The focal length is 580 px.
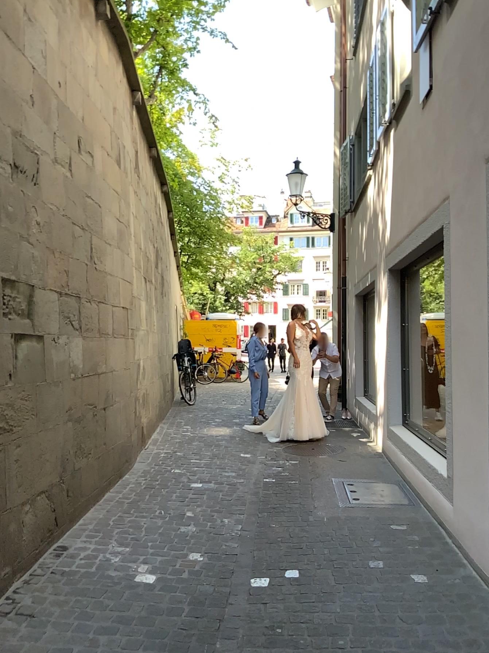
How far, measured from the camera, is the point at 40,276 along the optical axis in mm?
3683

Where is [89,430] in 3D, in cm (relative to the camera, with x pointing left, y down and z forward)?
(121, 81, 457)

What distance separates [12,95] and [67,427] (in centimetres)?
216

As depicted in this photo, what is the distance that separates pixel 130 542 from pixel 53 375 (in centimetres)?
119

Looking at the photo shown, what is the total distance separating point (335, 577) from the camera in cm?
322

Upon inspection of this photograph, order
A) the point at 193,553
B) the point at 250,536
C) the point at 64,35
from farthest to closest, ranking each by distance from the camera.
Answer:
the point at 64,35 > the point at 250,536 > the point at 193,553

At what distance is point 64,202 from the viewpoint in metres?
4.20

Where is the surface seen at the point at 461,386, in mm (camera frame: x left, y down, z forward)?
(-1294, 355, 3482)

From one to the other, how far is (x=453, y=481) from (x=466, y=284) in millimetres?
1236

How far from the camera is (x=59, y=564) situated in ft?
11.1

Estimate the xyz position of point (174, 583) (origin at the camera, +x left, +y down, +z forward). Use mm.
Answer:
(384, 1399, 3208)

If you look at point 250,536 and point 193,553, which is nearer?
point 193,553

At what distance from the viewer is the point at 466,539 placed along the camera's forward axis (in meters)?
3.35

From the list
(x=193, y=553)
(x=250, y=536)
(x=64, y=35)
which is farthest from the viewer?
(x=64, y=35)

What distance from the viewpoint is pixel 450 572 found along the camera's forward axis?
127 inches

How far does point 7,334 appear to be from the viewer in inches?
125

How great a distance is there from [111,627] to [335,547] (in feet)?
4.91

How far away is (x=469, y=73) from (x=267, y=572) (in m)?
3.05

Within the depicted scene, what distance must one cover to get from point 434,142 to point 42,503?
11.6 ft

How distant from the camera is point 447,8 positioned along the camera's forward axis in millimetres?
3656

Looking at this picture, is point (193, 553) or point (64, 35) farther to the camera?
point (64, 35)

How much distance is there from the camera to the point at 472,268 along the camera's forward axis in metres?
3.13
